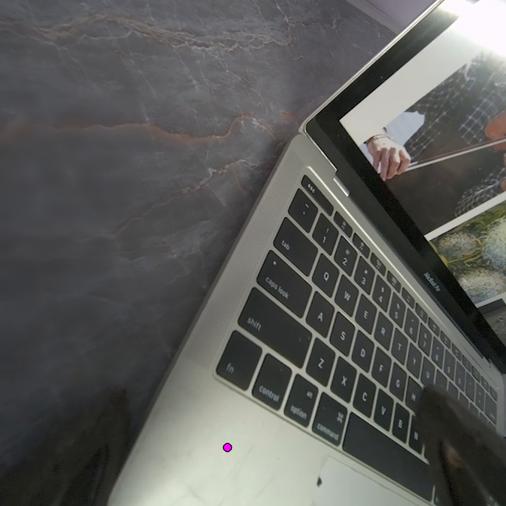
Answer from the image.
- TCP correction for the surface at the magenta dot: 0.01 metres to the left, 0.03 metres down
